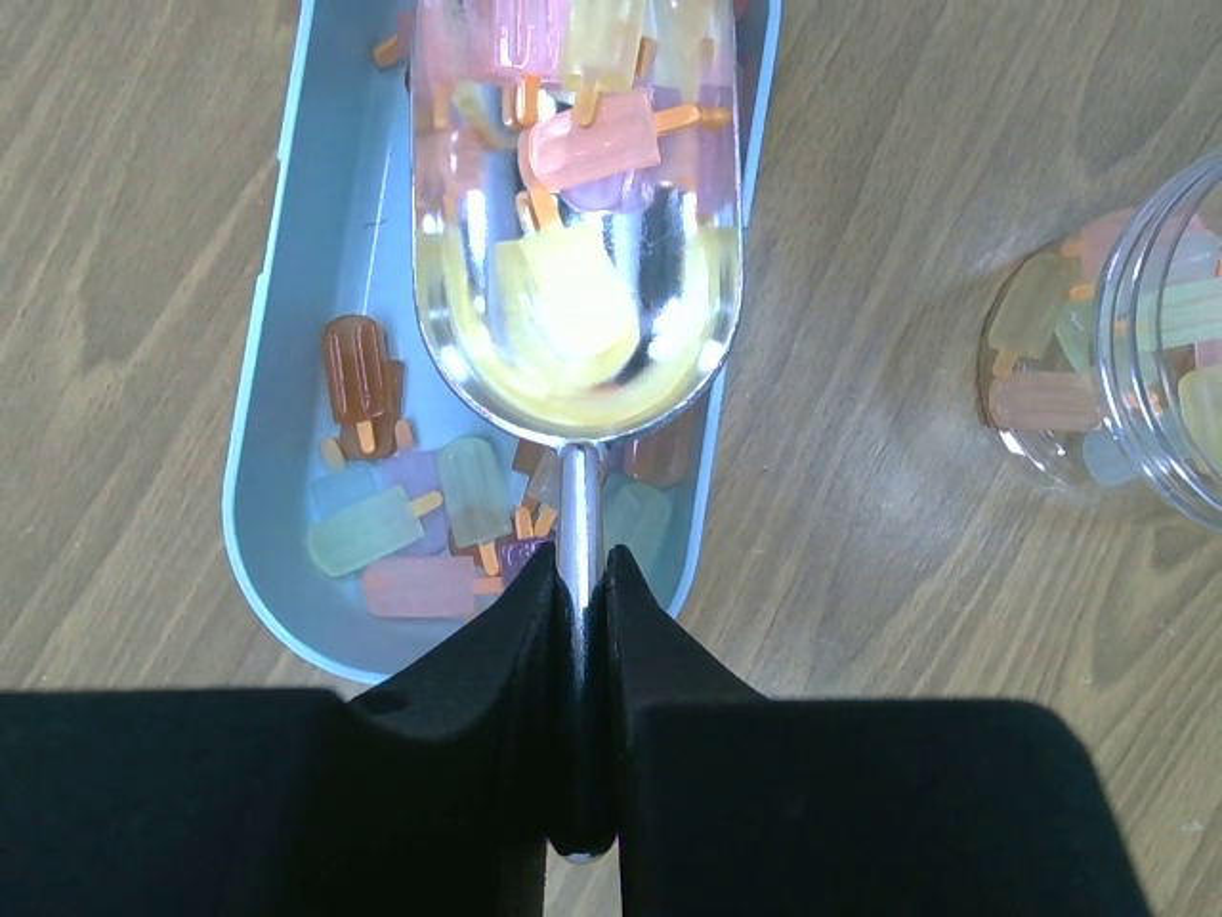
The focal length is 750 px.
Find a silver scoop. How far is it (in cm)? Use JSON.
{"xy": [579, 304], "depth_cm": 13.4}
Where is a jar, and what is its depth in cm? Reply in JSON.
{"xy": [1100, 348], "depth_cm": 14.9}
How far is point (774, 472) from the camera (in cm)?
20.0
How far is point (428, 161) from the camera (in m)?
0.136
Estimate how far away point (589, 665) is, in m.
0.116
